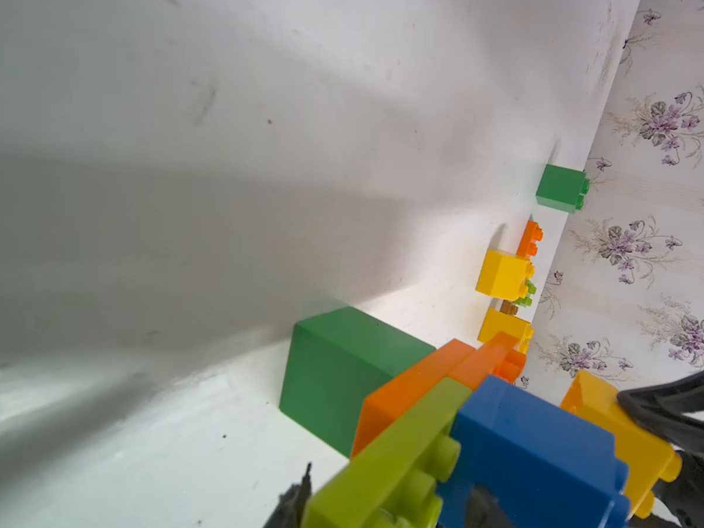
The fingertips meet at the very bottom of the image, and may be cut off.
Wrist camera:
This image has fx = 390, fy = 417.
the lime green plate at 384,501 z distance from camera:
7.0 cm
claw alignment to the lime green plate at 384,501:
Left 0.1 cm; up 2.4 cm
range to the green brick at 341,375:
12.4 cm
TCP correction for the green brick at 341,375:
Left 1.6 cm; up 0.7 cm
